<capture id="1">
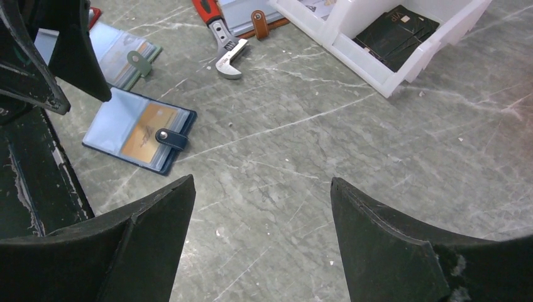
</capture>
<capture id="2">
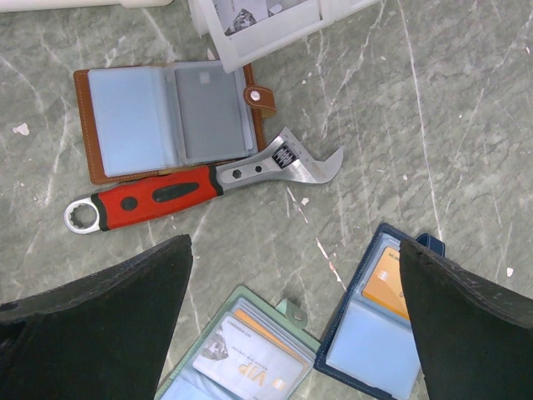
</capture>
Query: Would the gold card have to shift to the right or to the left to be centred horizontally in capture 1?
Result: Right.
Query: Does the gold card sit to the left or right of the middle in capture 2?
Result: Right.
